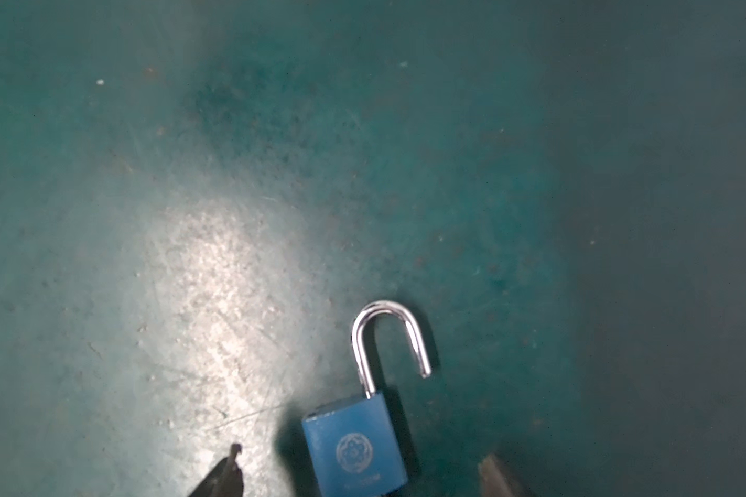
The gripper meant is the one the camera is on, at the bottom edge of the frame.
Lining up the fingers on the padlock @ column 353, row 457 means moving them 0.1cm to the left and 0.1cm up.
